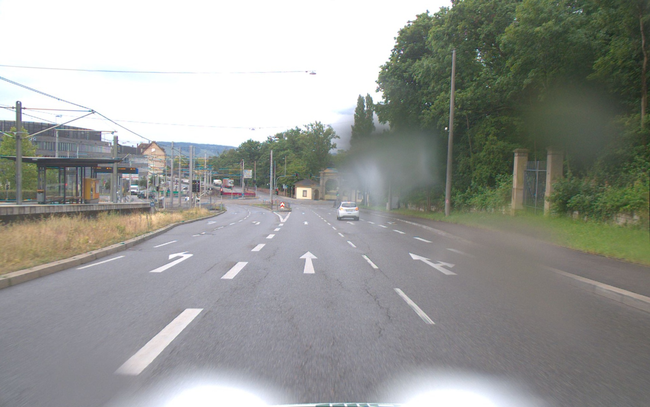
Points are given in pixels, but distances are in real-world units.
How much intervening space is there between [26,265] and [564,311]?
420 inches

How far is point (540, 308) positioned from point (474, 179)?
39.1 metres

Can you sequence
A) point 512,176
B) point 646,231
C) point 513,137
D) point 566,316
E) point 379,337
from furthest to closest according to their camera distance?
point 513,137, point 512,176, point 646,231, point 566,316, point 379,337

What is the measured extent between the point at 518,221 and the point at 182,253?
56.1ft

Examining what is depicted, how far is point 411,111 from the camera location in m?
56.0

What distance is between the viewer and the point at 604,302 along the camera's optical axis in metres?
8.95

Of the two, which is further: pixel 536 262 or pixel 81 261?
pixel 536 262

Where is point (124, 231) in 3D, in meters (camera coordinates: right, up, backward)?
(-8.06, -1.16, -21.46)

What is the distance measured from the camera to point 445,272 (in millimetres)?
12517

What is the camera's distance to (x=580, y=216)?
24.4m

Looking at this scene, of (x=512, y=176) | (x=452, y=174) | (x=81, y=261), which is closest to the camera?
(x=81, y=261)

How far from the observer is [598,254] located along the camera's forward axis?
49.8 feet

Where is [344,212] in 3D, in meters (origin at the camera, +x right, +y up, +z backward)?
(1.15, -0.90, -43.81)

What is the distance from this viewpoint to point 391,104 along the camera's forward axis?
57.8 m

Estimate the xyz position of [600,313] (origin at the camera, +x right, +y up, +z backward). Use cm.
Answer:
(394, -157, -796)

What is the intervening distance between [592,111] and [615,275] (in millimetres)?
38022

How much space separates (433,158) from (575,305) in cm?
4341

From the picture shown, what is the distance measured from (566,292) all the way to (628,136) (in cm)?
1705

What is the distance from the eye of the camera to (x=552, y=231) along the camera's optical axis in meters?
21.0

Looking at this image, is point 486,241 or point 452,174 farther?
point 452,174

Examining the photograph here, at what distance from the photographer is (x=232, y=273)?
39.1 feet

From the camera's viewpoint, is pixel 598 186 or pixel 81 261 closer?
pixel 81 261

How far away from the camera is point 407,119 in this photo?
210 feet
